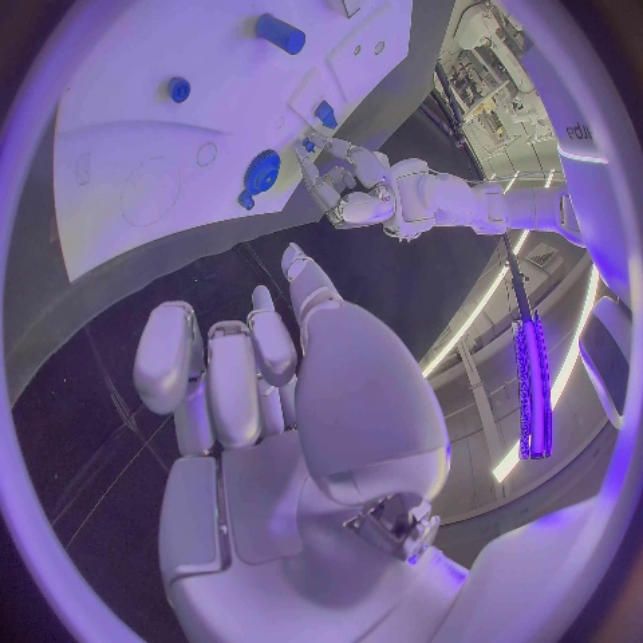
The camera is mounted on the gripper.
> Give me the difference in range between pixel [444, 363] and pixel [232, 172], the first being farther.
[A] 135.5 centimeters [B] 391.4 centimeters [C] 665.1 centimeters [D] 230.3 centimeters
[D] 230.3 centimeters
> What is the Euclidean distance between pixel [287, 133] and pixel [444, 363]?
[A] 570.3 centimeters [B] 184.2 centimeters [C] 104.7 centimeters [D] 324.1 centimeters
[D] 324.1 centimeters
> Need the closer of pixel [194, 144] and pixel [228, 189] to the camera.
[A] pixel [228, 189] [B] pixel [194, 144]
[B] pixel [194, 144]
